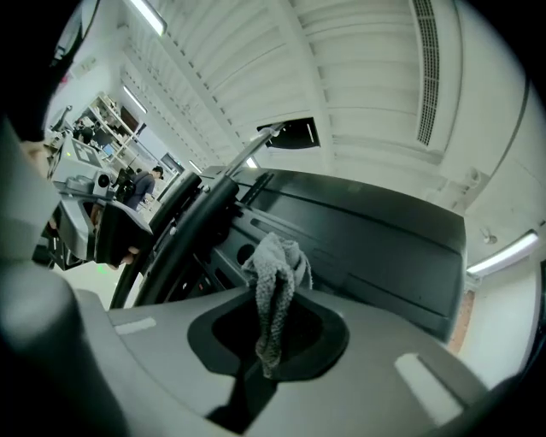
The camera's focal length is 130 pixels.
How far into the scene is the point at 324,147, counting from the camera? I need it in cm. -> Depth: 136.7 cm.
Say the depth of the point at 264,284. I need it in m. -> I'd say 0.078 m.
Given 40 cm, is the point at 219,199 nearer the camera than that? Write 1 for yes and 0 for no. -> 1
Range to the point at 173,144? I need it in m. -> I'd say 3.525 m.
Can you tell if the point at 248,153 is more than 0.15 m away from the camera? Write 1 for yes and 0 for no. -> 1
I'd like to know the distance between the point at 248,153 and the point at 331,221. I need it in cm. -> ~27.9 cm
